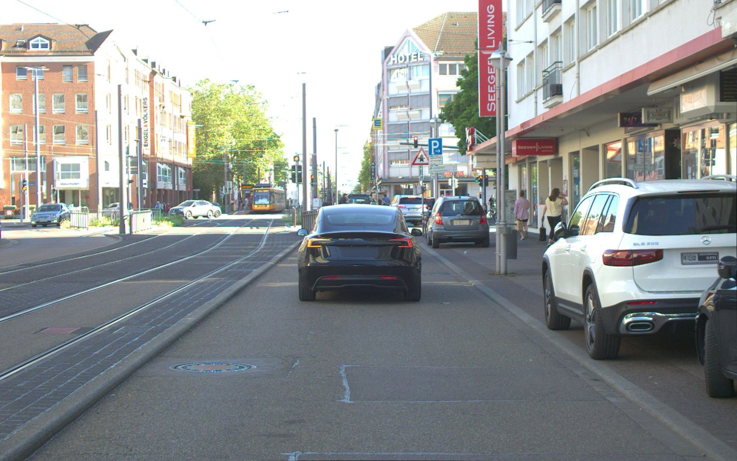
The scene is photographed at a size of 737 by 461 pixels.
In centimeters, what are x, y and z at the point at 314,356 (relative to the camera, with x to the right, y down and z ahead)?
(-49, 125, 1264)

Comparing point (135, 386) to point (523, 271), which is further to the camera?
point (523, 271)

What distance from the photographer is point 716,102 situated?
19.8 meters

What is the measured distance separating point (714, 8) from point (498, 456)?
17917mm

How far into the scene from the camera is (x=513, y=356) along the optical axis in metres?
12.7

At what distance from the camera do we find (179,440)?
27.3 ft

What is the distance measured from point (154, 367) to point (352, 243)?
7.16 m

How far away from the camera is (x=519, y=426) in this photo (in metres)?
8.87

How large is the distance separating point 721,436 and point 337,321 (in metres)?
8.27

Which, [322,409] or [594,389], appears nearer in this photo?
[322,409]

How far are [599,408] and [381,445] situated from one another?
2199 millimetres

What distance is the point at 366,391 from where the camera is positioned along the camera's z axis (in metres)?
10.6

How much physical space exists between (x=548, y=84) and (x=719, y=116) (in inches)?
1008

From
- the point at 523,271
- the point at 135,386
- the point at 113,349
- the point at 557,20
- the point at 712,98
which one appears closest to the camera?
the point at 135,386

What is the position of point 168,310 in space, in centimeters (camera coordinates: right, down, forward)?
(-256, 109, 1707)

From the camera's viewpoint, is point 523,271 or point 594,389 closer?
point 594,389

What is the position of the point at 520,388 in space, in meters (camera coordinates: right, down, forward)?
(1.24, 1.30, 10.59)

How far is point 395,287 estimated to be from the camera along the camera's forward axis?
18699 mm

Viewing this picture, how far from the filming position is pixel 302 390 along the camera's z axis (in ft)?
34.6

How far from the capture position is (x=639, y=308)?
11.5 meters

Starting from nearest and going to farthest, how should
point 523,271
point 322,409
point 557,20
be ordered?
point 322,409 < point 523,271 < point 557,20

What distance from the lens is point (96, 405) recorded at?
9450 mm

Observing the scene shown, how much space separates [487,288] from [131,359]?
11461mm
